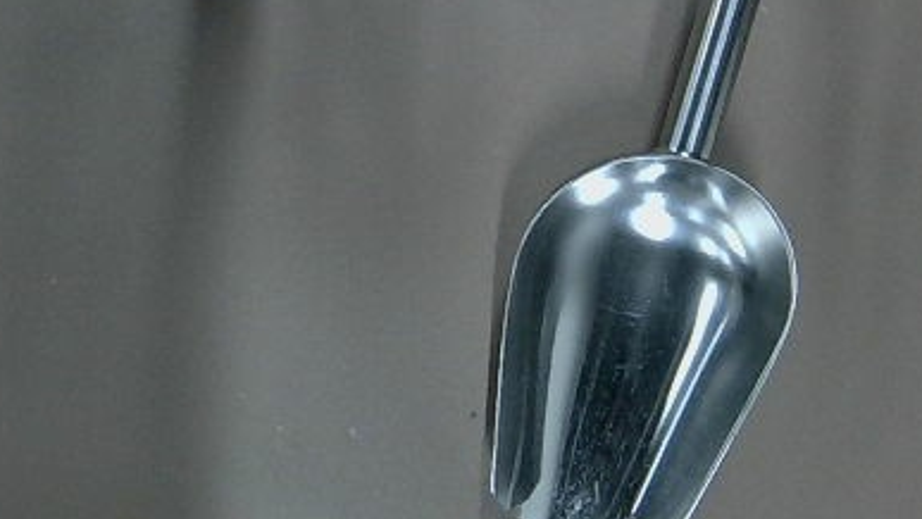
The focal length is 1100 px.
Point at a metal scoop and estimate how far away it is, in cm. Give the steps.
Pixel: (649, 303)
Endpoints: (587, 174), (794, 277)
Apparent size = √((794 − 587)² + (277 − 174)²) = 231 px
True size ≈ 7.9 cm
Distance = focal length × true size / apparent size = 1100 × 7.9 / 231 = 37.6 cm
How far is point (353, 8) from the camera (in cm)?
41.9
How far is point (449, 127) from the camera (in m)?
0.418
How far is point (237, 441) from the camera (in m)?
0.411
